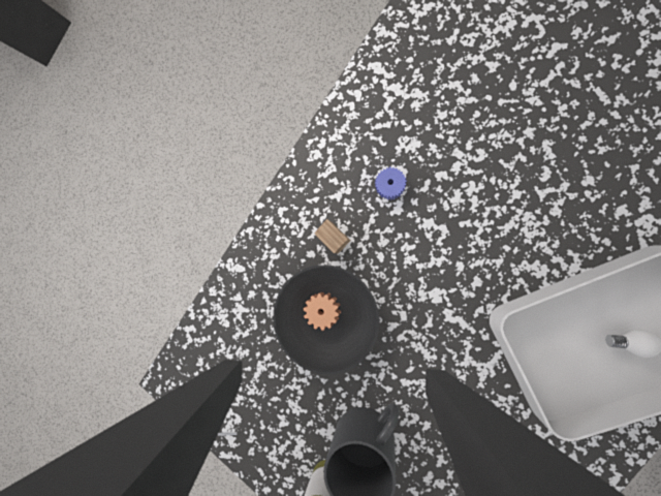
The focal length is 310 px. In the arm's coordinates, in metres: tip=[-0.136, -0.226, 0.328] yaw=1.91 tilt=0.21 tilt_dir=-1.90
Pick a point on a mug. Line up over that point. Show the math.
Mug: at (362, 461)
Spot straight below the gripper: (371, 293)
Offset right in the image ≈ -0.007 m
Offset up in the image ≈ -0.224 m
Image right, in the arm's axes = (cos(yaw), sin(yaw)) = (cos(1.91), sin(1.91)) = (-0.333, 0.943)
Image up, in the arm's axes = (-sin(yaw), cos(yaw)) = (-0.943, -0.333)
Move = offset right × image right + offset up × image up = -0.007 × (-0.333, 0.943) + (-0.224) × (-0.943, -0.333) = (0.214, 0.068) m
Goal = tip + move = (-0.136, -0.226) + (0.214, 0.068) = (0.078, -0.158) m
Length of the move = √(0.214² + 0.068²) = 0.225 m
Already lined up (within 0.02 m)? 0.225 ≥ 0.02, so no
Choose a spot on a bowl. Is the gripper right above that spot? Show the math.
Bowl: at (333, 341)
Spot straight below the gripper: (371, 293)
Offset right in the image ≈ -0.052 m
Offset up in the image ≈ -0.071 m
Image right, in the arm's axes = (cos(yaw), sin(yaw)) = (cos(1.91), sin(1.91)) = (-0.333, 0.943)
Image up, in the arm's axes = (-sin(yaw), cos(yaw)) = (-0.943, -0.333)
Move = offset right × image right + offset up × image up = -0.052 × (-0.333, 0.943) + (-0.071) × (-0.943, -0.333) = (0.084, -0.025) m
Goal = tip + move = (-0.136, -0.226) + (0.084, -0.025) = (-0.052, -0.251) m
Length of the move = √(0.084² + (-0.025)²) = 0.088 m
Lined up (within 0.02 m)? 0.088 ≥ 0.02, so no
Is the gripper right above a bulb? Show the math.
Bulb: at (636, 342)
Spot straight below the gripper: (371, 293)
Offset right in the image ≈ 0.283 m
Offset up in the image ≈ -0.036 m
Image right, in the arm's axes = (cos(yaw), sin(yaw)) = (cos(1.91), sin(1.91)) = (-0.333, 0.943)
Image up, in the arm's axes = (-sin(yaw), cos(yaw)) = (-0.943, -0.333)
Move = offset right × image right + offset up × image up = 0.283 × (-0.333, 0.943) + (-0.036) × (-0.943, -0.333) = (-0.060, 0.279) m
Goal = tip + move = (-0.136, -0.226) + (-0.060, 0.279) = (-0.196, 0.053) m
Length of the move = √((-0.060)² + 0.279²) = 0.285 m
Lined up (within 0.02 m)? 0.285 ≥ 0.02, so no
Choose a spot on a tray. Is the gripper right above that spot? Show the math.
Tray: at (578, 349)
Spot straight below the gripper: (371, 293)
Offset right in the image ≈ 0.242 m
Offset up in the image ≈ -0.056 m
Image right, in the arm's axes = (cos(yaw), sin(yaw)) = (cos(1.91), sin(1.91)) = (-0.333, 0.943)
Image up, in the arm's axes = (-sin(yaw), cos(yaw)) = (-0.943, -0.333)
Move = offset right × image right + offset up × image up = 0.242 × (-0.333, 0.943) + (-0.056) × (-0.943, -0.333) = (-0.028, 0.247) m
Goal = tip + move = (-0.136, -0.226) + (-0.028, 0.247) = (-0.164, 0.021) m
Length of the move = √((-0.028)² + 0.247²) = 0.249 m
Lined up (within 0.02 m)? 0.249 ≥ 0.02, so no
